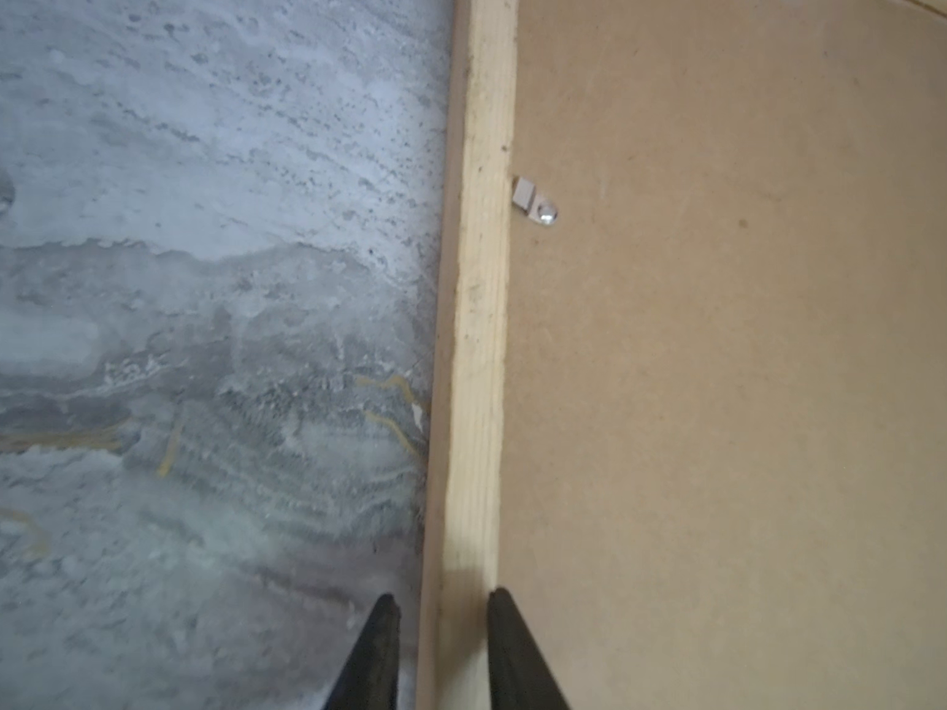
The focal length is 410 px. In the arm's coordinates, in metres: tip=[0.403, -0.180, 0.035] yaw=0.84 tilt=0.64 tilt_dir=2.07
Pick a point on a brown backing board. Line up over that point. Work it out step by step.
Brown backing board: pixel (771, 517)
Spot straight below the gripper: (437, 616)
Error right in the picture ≈ 0.118 m
Error up in the picture ≈ 0.013 m
Picture right, in the arm's axes = (cos(yaw), sin(yaw)) = (cos(0.84), sin(0.84)) = (0.667, 0.745)
Picture up, in the arm's axes = (-sin(yaw), cos(yaw)) = (-0.745, 0.667)
Move = error right × picture right + error up × picture up = 0.118 × (0.667, 0.745) + 0.013 × (-0.745, 0.667) = (0.069, 0.097) m
Target = tip + move = (0.403, -0.180) + (0.069, 0.097) = (0.472, -0.083) m
Length of the move = √(0.069² + 0.097²) = 0.119 m
Lined up to begin with (within 0.02 m)? 0.119 ≥ 0.02, so no
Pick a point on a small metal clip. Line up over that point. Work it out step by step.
Small metal clip: pixel (530, 200)
Spot straight below the gripper: (437, 616)
Error right in the picture ≈ 0.030 m
Error up in the picture ≈ 0.102 m
Picture right, in the arm's axes = (cos(yaw), sin(yaw)) = (cos(0.84), sin(0.84)) = (0.667, 0.745)
Picture up, in the arm's axes = (-sin(yaw), cos(yaw)) = (-0.745, 0.667)
Move = error right × picture right + error up × picture up = 0.030 × (0.667, 0.745) + 0.102 × (-0.745, 0.667) = (-0.056, 0.090) m
Target = tip + move = (0.403, -0.180) + (-0.056, 0.090) = (0.347, -0.090) m
Length of the move = √((-0.056)² + 0.090²) = 0.106 m
Lined up to begin with (within 0.02 m)? 0.106 ≥ 0.02, so no
